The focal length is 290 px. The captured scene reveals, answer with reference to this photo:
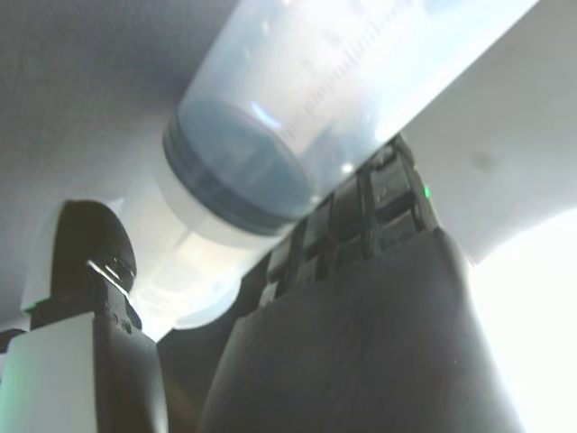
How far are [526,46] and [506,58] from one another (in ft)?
0.080

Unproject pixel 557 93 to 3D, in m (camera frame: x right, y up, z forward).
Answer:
(0.339, 0.176, 0.384)

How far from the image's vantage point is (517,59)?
382 millimetres

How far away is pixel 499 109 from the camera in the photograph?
41.4 centimetres

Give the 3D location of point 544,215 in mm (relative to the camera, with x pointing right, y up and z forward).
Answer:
(373, 15, 453)

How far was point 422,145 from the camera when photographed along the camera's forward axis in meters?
0.466

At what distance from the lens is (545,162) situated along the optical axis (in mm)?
424

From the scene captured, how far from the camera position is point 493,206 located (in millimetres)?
470

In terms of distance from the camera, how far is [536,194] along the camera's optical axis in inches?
17.50

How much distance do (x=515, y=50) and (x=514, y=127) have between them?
0.102 m

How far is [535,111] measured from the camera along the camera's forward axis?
401mm

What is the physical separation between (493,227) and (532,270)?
0.103m

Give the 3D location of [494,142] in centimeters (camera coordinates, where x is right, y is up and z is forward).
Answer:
(28.2, 12.3, 43.4)

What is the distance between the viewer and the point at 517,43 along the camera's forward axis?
1.231ft

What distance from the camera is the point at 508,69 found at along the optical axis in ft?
1.278

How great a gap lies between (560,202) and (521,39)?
243mm

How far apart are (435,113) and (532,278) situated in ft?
1.077

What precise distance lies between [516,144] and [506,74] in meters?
0.100
